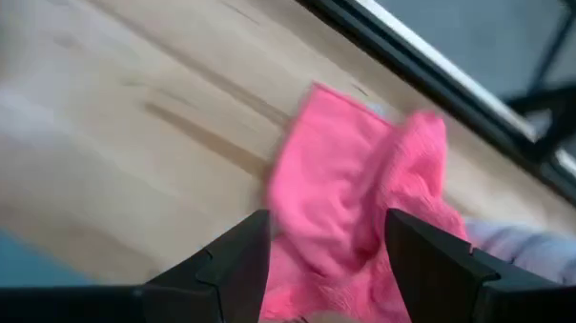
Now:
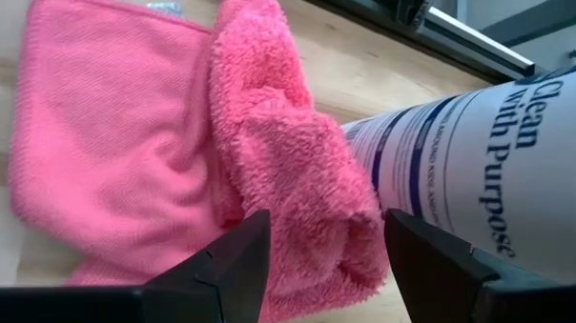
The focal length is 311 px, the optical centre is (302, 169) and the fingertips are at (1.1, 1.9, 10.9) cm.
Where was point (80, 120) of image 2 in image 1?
[309, 159]
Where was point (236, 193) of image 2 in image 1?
[374, 235]
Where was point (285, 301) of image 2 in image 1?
[386, 315]
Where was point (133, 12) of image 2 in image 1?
[358, 108]
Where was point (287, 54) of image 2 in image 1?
[439, 160]
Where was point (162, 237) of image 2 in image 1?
[324, 242]
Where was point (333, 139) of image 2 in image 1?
[458, 228]
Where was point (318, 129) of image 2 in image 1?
[447, 216]
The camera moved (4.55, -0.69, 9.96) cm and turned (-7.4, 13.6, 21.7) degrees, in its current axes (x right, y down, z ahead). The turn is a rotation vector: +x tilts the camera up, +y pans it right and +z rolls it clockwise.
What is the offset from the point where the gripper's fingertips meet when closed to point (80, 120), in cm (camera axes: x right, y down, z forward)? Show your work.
In image 1: (309, 159)
Lens distortion: small
With the camera's turn undone = (309, 159) rotated by (7.4, -13.6, -21.7) degrees = (223, 131)
Shift in x = 223 - 80 = 143 px
Pixels from centre = 223 - 302 = -79 px
Depth = (focal length · move right - pixels from centre · move ahead) / shift = (311 · 4.55 - (-79) · 9.96) / 143 = (1415.05 - (-786.84)) / 143 = 2201.89 / 143 = 15.4 cm
Right of the camera = (x - centre x) · depth / focal length = (80 - 302) · 15.4 / 311 = -11.0 cm
Down from the camera = (y - centre y) · depth / focal length = (120 - 169) · 15.4 / 311 = -2.4 cm
Offset = (right, down, depth) - fingertips = (-11.0, -2.4, 15.4) - (1.1, 1.9, 10.9) = (-12.1, -4.3, 4.5) cm
If I closed now, would that point be between the fingertips? no
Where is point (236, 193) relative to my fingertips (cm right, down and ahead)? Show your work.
In image 1: (374, 235)
Lens distortion: small
With the camera's turn undone = (374, 235) rotated by (7.4, -13.6, -21.7) degrees = (311, 177)
Shift in x = 311 - 236 = 75 px
Pixels from centre = 311 - 302 = 9 px
Depth = (focal length · move right - pixels from centre · move ahead) / shift = (311 · 4.55 - 9 · 9.96) / 75 = (1415.05 - 89.64) / 75 = 1325.41 / 75 = 17.7 cm
Right of the camera = (x - centre x) · depth / focal length = (236 - 302) · 17.7 / 311 = -3.8 cm
Down from the camera = (y - centre y) · depth / focal length = (193 - 169) · 17.7 / 311 = 1.4 cm
Offset = (right, down, depth) - fingertips = (-3.8, 1.4, 17.7) - (1.1, 1.9, 10.9) = (-4.9, -0.5, 6.8) cm
If I closed now, would that point be between the fingertips? no
